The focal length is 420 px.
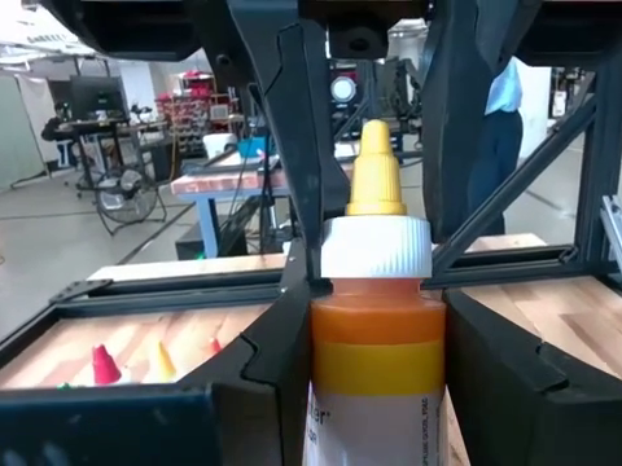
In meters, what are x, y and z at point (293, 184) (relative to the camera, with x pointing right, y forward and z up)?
(-0.004, 0.108, 0.012)

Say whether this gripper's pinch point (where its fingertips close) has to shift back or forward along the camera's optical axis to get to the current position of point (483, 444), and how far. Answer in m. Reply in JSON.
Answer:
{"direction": "back", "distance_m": 0.033}

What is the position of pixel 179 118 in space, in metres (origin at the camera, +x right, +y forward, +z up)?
(-1.368, 4.563, 1.208)

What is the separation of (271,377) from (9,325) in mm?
2962

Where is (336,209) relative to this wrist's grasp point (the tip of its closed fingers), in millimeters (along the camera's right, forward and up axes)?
(-7, 105, 32)

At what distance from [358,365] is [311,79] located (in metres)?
0.08

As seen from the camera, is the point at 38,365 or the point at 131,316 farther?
the point at 131,316

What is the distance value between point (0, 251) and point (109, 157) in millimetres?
1345

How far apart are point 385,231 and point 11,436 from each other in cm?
7.2

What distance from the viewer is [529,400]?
60 mm

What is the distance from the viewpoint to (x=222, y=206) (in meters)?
1.90

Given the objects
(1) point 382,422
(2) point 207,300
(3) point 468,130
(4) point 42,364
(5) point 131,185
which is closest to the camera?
(1) point 382,422

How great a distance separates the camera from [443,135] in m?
0.11

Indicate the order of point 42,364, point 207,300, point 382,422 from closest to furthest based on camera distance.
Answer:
1. point 382,422
2. point 42,364
3. point 207,300

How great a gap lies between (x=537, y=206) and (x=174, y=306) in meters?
3.29

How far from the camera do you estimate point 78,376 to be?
18.23 inches

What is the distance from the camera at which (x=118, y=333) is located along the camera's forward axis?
21.34 inches

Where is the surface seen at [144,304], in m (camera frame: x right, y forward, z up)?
(-0.223, 0.588, -0.097)

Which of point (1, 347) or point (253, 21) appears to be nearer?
point (253, 21)

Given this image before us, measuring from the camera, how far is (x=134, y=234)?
12.649 ft

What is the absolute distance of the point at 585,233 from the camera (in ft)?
1.73

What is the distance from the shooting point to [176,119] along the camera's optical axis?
457.7cm

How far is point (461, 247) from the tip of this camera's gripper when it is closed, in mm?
481

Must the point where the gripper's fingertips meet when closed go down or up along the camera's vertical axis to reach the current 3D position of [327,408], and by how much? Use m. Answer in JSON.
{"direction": "down", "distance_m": 0.018}

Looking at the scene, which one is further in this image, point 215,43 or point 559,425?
point 215,43

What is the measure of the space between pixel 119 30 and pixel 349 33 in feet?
0.25

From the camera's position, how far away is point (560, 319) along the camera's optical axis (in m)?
0.45
